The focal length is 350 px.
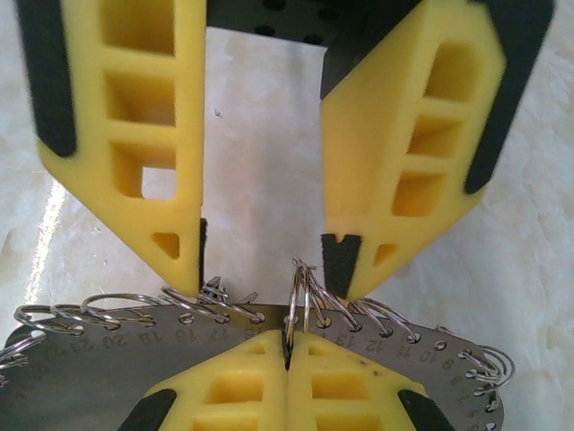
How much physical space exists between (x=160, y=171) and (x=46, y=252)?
67 mm

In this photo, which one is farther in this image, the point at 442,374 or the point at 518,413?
the point at 518,413

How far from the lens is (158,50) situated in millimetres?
64

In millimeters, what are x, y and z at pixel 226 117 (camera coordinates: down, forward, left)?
(-61, 211, 36)

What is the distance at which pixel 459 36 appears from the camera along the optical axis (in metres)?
0.061

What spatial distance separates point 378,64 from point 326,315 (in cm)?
6.9

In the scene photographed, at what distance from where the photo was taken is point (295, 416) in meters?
0.057

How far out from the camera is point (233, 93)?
219mm

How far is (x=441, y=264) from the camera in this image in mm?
206

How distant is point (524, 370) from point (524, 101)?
0.661 feet

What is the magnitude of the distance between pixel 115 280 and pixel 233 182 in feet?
0.255

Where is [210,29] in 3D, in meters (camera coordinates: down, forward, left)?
(-0.127, 0.234, 0.051)

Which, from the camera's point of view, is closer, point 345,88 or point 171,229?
point 171,229

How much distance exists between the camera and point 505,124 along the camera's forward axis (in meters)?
0.069

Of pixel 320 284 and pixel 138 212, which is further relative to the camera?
pixel 320 284

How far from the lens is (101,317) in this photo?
98mm

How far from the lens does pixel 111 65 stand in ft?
0.173
